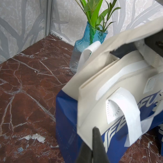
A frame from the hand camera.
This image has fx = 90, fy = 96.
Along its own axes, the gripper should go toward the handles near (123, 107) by 32 mm to the right and 23 mm up.
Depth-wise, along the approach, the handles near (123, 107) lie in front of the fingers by 10 mm.
